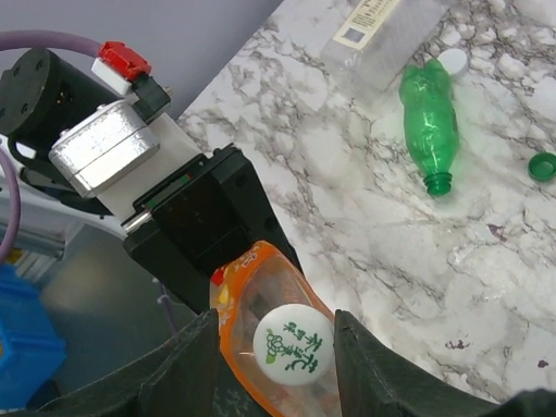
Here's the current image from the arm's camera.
find the forward offset of the slim green bottle at <432, 135> from the fingertips along the gripper's pointing direction
Use centimeters. Round it. Leave out the unit.

34

The slim green bottle at <432, 135> on the left side of the tool?

No.

what depth is the small white cap at <294, 336> at
Use centimeters. Round it. Leave out the unit.

15

